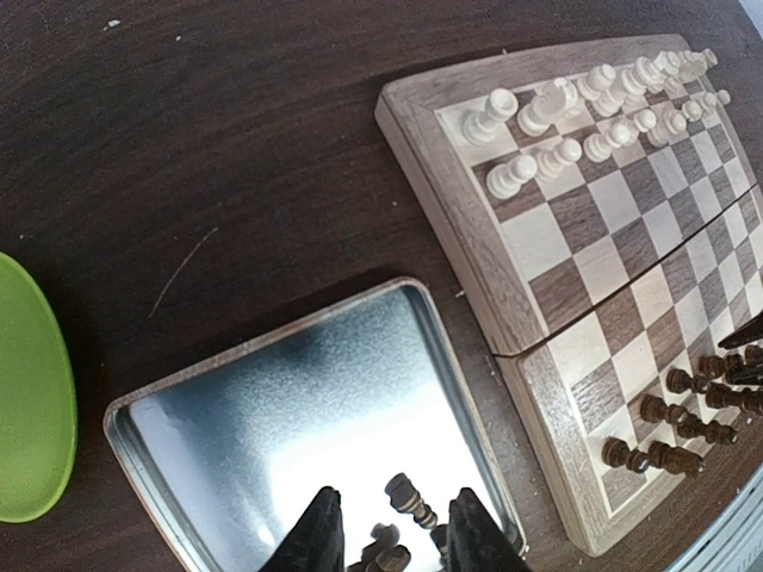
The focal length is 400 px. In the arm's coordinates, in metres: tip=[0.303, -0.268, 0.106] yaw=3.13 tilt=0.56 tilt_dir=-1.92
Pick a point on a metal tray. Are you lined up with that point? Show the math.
Metal tray: pixel (348, 398)
Where the gripper would land: (355, 426)
Error right in the picture ≈ -0.003 m
Error up in the picture ≈ 0.014 m
Picture right, in the arm's axes = (cos(yaw), sin(yaw)) = (cos(3.13), sin(3.13)) = (-1.000, 0.012)
Picture up, in the arm's axes = (-sin(yaw), cos(yaw)) = (-0.012, -1.000)
Move = error right × picture right + error up × picture up = -0.003 × (-1.000, 0.012) + 0.014 × (-0.012, -1.000) = (0.003, -0.014) m
New position = tip + move = (0.303, -0.268) + (0.003, -0.014) = (0.306, -0.282) m
Length of the move = √(0.003² + (-0.014)²) = 0.014 m
Lined up (within 0.02 m)? 0.014 < 0.02, so yes
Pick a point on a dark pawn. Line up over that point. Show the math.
Dark pawn: pixel (615, 453)
Where the gripper would land: (355, 426)
Error right in the picture ≈ 0.131 m
Error up in the picture ≈ -0.019 m
Picture right, in the arm's axes = (cos(yaw), sin(yaw)) = (cos(3.13), sin(3.13)) = (-1.000, 0.012)
Picture up, in the arm's axes = (-sin(yaw), cos(yaw)) = (-0.012, -1.000)
Move = error right × picture right + error up × picture up = 0.131 × (-1.000, 0.012) + (-0.019) × (-0.012, -1.000) = (-0.131, 0.021) m
New position = tip + move = (0.303, -0.268) + (-0.131, 0.021) = (0.172, -0.247) m
Length of the move = √((-0.131)² + 0.021²) = 0.133 m
Lined up before moving (within 0.02 m)? 0.133 ≥ 0.02, so no
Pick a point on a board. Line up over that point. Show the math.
Board: pixel (610, 273)
Where the gripper would land: (355, 426)
Error right in the picture ≈ 0.129 m
Error up in the picture ≈ 0.077 m
Picture right, in the arm's axes = (cos(yaw), sin(yaw)) = (cos(3.13), sin(3.13)) = (-1.000, 0.012)
Picture up, in the arm's axes = (-sin(yaw), cos(yaw)) = (-0.012, -1.000)
Move = error right × picture right + error up × picture up = 0.129 × (-1.000, 0.012) + 0.077 × (-0.012, -1.000) = (-0.130, -0.075) m
New position = tip + move = (0.303, -0.268) + (-0.130, -0.075) = (0.173, -0.343) m
Length of the move = √((-0.130)² + (-0.075)²) = 0.150 m
Lined up before moving (within 0.02 m)? 0.150 ≥ 0.02, so no
